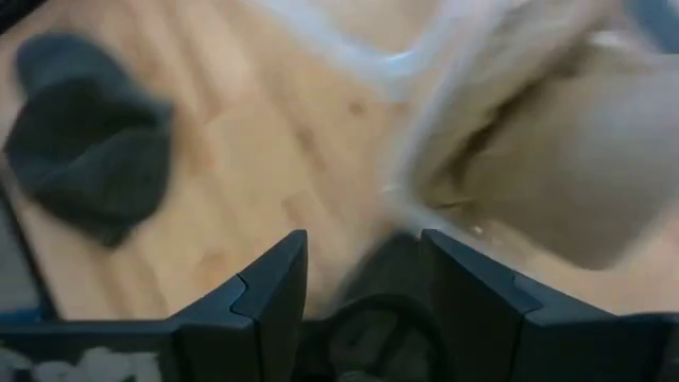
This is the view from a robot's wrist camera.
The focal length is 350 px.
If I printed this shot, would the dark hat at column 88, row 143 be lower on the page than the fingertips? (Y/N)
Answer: N.
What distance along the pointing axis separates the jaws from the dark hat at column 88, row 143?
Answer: Close to 11.4 inches.
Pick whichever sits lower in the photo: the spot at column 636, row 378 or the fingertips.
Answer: The spot at column 636, row 378 is lower in the photo.
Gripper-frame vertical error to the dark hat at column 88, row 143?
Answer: Shift 1.2 inches down.
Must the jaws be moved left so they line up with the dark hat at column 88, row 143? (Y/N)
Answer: Y.
